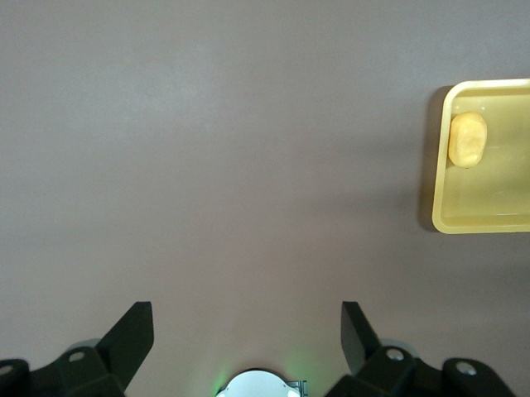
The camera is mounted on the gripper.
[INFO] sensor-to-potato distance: 517mm
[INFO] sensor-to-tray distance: 554mm
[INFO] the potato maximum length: 90mm
